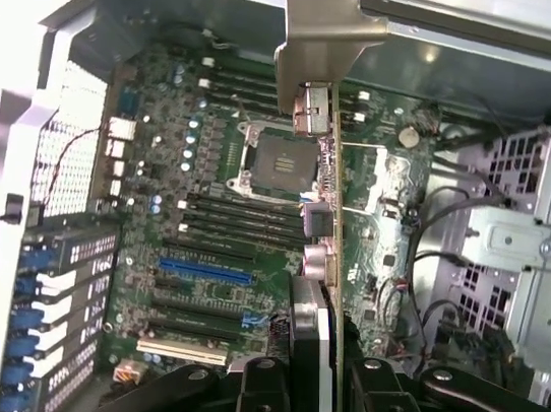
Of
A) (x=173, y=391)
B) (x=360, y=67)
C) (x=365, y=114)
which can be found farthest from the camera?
(x=365, y=114)

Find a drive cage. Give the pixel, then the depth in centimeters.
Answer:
(538, 230), 31.1 centimeters

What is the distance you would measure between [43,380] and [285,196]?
243 mm

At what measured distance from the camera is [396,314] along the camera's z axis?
394 mm

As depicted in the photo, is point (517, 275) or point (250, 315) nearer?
point (517, 275)

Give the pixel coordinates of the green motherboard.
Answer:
(213, 282)

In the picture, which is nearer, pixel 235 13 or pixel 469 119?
pixel 235 13

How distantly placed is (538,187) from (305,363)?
290 millimetres

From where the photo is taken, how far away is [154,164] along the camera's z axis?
0.380 metres

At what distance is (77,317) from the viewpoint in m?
0.331

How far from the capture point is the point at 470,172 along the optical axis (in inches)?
15.80

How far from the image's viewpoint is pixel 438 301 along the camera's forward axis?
379 mm

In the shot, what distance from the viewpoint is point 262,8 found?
0.248 metres

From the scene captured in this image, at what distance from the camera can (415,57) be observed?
277 mm

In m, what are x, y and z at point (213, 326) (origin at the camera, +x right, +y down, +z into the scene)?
(-0.060, 0.118, 0.393)

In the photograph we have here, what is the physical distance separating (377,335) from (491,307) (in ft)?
0.361

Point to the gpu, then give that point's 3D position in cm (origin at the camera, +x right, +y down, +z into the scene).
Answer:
[333, 230], at (2.0, 0.9, 13.6)

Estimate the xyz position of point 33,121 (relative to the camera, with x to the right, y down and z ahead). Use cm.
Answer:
(-14.3, -5.0, 24.1)

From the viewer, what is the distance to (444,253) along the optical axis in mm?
402

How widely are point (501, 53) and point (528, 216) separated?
0.141 meters
